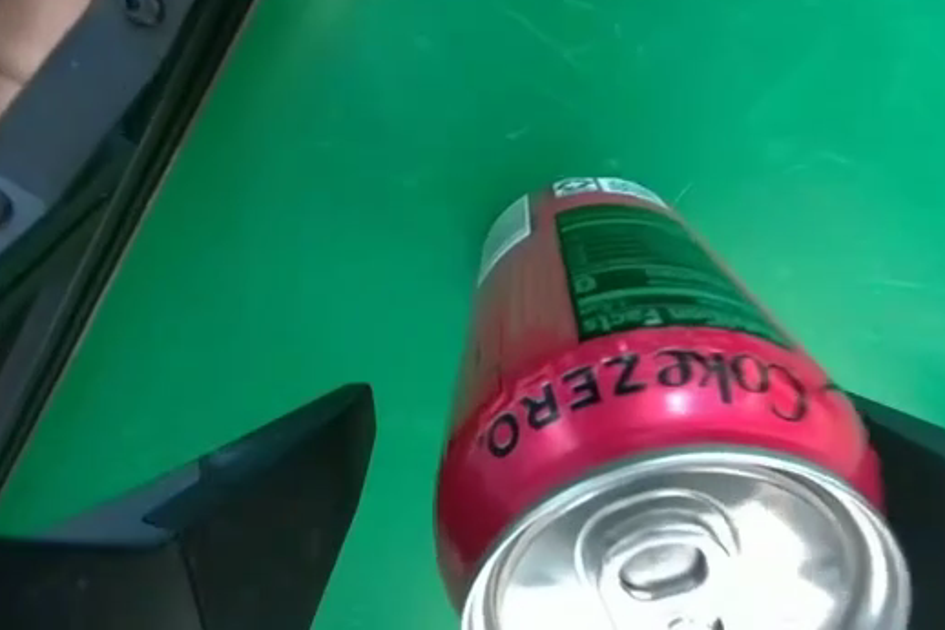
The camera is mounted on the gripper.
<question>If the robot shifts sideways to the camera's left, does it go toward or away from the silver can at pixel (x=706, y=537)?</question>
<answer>away from</answer>
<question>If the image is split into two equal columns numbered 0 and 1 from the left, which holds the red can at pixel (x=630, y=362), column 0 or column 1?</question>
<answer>column 1</answer>
